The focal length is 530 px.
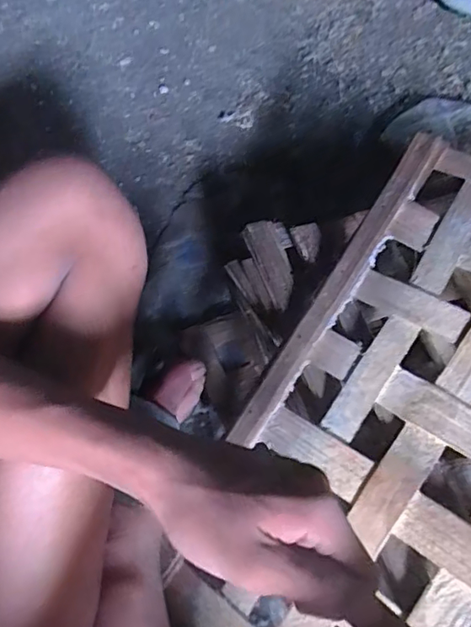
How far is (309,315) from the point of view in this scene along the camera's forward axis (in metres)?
0.49

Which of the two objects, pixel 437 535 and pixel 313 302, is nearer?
pixel 437 535

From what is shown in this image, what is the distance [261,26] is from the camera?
85.7 centimetres

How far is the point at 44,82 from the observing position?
72.9cm

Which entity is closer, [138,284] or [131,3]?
[138,284]

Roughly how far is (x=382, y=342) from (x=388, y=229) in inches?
4.15

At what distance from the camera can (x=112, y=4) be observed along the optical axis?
0.84 m

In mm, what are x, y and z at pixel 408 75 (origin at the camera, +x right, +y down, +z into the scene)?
(262, -372, 846)

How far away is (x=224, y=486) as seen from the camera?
28.7 cm

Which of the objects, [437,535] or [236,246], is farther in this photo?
[236,246]

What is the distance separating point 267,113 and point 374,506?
1.835 ft

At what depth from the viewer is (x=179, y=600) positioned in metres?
0.43

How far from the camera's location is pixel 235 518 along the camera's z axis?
275mm

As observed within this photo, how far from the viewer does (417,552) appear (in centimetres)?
41.0

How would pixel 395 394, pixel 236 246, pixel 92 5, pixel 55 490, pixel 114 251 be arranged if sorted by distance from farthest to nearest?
pixel 92 5
pixel 236 246
pixel 395 394
pixel 114 251
pixel 55 490

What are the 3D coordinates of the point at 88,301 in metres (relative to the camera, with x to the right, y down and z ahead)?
(-0.112, -0.009, 0.387)

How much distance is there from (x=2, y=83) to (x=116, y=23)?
0.22m

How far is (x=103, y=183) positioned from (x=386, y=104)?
0.55 metres

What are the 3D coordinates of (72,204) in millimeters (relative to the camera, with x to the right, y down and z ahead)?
(-121, -81, 375)

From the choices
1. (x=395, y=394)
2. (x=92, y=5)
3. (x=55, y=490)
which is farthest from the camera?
(x=92, y=5)

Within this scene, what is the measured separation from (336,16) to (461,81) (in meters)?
0.23

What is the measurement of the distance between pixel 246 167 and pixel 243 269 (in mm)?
233

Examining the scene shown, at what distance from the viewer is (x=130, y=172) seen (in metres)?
0.69
